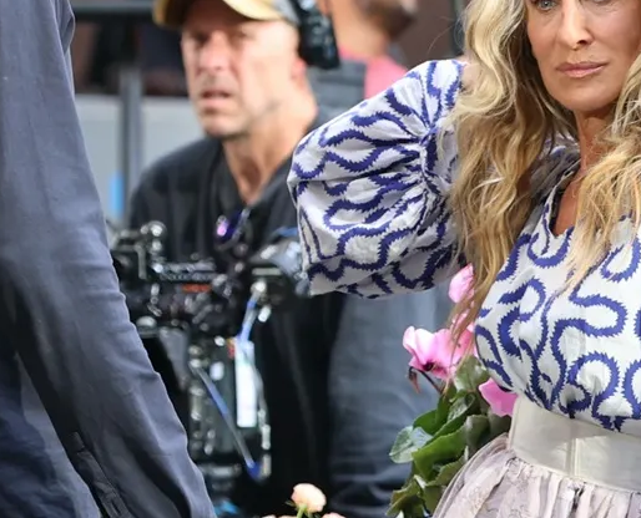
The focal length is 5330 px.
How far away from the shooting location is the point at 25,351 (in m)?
5.59

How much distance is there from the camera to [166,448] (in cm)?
560

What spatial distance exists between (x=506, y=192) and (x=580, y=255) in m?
0.46

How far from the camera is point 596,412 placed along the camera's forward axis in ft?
21.4

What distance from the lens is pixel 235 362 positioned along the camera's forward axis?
34.6 feet

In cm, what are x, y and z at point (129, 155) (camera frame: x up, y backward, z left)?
(29, -1476, 53)

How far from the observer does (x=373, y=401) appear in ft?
35.6

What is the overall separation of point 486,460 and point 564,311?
0.53 meters

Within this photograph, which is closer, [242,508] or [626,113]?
[626,113]

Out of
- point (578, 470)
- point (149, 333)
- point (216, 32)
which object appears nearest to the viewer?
point (578, 470)

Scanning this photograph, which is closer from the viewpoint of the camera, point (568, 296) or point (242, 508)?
point (568, 296)

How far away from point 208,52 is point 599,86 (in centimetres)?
555

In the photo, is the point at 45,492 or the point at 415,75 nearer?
the point at 45,492

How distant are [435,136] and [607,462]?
0.89 m

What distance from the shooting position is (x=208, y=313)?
10.7 meters

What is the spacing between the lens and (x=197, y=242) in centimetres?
1268

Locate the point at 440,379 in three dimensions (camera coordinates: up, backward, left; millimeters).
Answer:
(-181, -8031, -181)

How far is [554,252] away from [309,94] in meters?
5.84

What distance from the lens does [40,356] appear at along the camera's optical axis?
5554 millimetres

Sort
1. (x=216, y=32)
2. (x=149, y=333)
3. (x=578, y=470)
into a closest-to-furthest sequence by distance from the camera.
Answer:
1. (x=578, y=470)
2. (x=149, y=333)
3. (x=216, y=32)

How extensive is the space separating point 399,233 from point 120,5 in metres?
6.28

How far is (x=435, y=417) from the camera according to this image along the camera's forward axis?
7.74m

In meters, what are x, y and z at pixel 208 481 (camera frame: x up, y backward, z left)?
(-0.43, -10.41, 0.22)
